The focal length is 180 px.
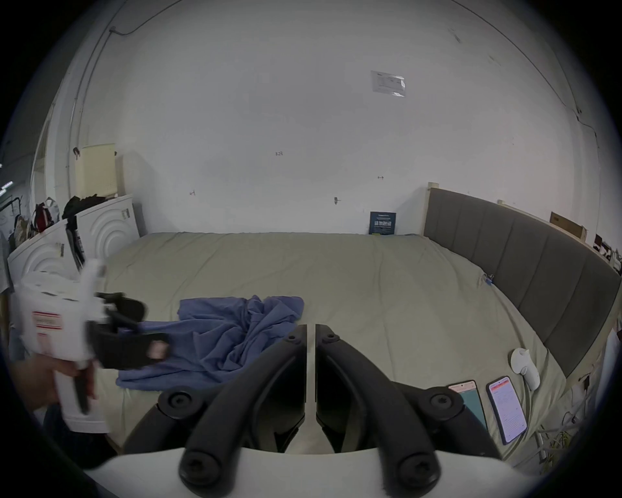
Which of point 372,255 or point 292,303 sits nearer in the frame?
point 292,303

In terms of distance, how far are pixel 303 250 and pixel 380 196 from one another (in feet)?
2.023

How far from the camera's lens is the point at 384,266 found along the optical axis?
662mm

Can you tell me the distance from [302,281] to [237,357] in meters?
0.317

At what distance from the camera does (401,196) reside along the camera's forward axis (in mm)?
1048

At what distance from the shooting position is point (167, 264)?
65.8cm

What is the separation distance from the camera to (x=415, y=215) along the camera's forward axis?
108.6 cm

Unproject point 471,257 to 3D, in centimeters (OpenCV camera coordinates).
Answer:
(68.2, 3.7, 58.8)

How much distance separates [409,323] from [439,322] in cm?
8.8

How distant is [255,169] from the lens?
40.07 inches

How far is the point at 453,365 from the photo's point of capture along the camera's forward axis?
262 millimetres

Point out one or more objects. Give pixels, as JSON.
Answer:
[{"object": "grey padded headboard", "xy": [525, 270]}]

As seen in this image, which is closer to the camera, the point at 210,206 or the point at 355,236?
the point at 355,236

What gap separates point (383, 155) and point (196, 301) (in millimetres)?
1161

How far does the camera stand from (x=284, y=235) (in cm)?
103.0

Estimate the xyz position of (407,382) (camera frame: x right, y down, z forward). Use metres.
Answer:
(0.183, 0.252, 0.257)

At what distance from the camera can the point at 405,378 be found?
26.6cm

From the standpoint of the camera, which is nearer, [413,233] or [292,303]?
[292,303]
